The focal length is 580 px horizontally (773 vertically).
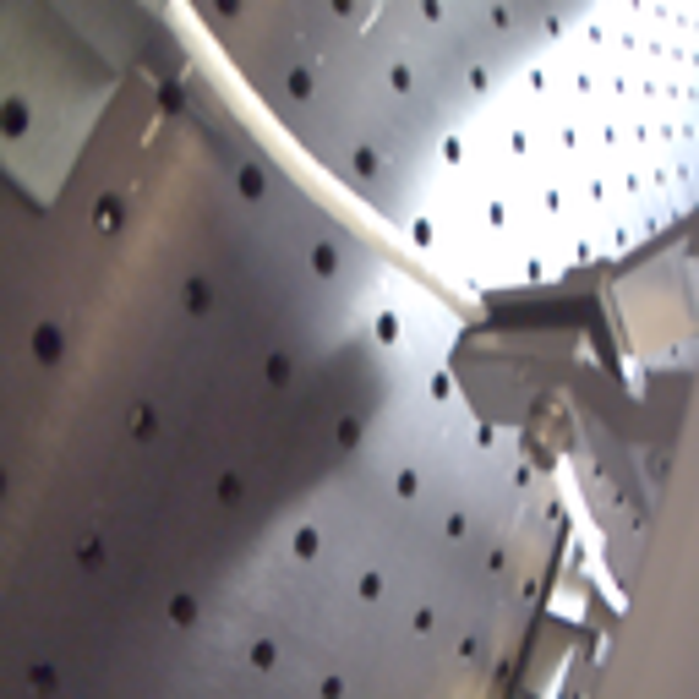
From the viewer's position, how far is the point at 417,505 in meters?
0.169

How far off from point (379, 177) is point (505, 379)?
0.062 meters

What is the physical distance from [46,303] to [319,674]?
101 millimetres

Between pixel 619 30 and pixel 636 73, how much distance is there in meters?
0.020

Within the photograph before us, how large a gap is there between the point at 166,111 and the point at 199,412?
0.054 meters

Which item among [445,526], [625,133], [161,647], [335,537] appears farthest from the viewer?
[625,133]

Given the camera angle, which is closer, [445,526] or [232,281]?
[232,281]

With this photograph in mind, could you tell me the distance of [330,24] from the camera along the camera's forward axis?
146 mm

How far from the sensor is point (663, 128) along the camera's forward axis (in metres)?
0.281

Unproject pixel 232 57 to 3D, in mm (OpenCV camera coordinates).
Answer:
(-30, -54, 130)

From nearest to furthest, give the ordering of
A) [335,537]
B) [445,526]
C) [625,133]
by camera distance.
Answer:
[335,537] < [445,526] < [625,133]

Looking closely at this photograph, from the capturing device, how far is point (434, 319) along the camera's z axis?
0.171 m

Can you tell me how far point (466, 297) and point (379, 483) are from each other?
5.1 cm

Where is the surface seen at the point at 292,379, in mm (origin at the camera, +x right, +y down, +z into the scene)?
(-16, 5, 143)

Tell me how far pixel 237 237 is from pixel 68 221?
4.0 centimetres

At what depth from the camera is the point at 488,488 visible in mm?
188

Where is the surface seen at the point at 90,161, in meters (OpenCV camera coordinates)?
(-0.056, -0.031, 0.111)

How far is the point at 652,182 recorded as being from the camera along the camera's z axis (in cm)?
26.3

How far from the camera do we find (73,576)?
0.111 meters

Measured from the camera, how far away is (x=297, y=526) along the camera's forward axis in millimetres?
144

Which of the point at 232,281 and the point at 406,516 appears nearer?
the point at 232,281

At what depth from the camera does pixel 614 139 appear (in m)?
0.239

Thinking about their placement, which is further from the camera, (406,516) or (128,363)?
(406,516)
